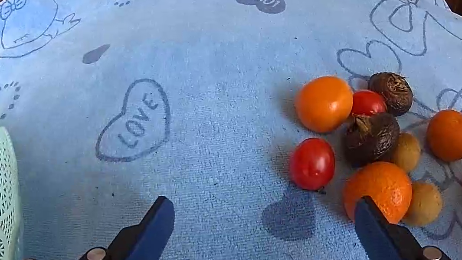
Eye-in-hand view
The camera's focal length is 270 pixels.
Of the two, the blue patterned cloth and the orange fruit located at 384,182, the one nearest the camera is the orange fruit.
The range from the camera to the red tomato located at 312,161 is 14 centimetres.
